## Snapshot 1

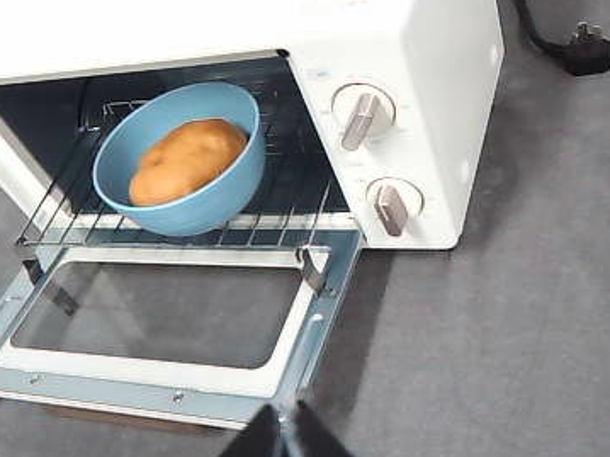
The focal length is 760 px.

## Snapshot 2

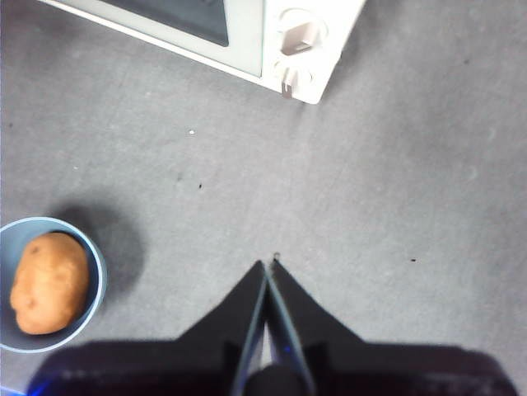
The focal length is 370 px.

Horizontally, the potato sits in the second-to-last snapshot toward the left.
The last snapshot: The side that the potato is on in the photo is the left.
